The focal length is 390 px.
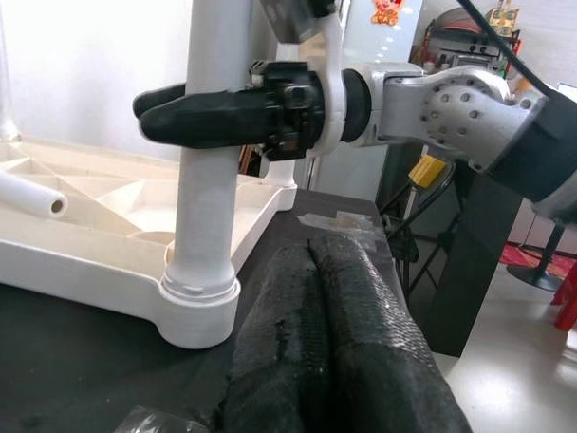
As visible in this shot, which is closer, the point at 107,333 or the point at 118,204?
the point at 107,333

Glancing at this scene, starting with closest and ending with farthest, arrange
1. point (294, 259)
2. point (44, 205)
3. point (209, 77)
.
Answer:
point (294, 259)
point (209, 77)
point (44, 205)

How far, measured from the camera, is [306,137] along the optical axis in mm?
236

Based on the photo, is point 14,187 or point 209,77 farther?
point 14,187

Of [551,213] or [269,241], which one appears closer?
[551,213]

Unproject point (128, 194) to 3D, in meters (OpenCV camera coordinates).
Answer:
(-0.172, -0.024, 0.416)

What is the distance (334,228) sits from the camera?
50.0cm

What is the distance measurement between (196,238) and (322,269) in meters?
0.172

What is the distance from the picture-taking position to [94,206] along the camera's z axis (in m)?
0.327

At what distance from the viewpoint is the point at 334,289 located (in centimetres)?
7.0

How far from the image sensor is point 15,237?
279mm

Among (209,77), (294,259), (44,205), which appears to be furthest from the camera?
(44,205)

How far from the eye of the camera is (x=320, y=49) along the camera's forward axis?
0.752ft

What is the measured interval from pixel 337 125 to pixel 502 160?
109mm

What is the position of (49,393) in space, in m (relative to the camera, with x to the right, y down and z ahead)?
(-0.129, 0.096, 0.209)

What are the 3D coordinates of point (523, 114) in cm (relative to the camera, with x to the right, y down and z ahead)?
(14.3, -6.2, 23.5)

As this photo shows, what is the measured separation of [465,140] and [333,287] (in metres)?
0.222

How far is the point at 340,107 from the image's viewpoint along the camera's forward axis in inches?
9.28

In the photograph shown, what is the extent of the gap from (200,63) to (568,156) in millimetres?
222

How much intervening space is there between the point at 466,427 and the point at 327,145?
204 millimetres

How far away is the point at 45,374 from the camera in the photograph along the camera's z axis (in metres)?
0.220

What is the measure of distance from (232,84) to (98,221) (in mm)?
185

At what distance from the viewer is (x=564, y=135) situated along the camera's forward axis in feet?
0.749
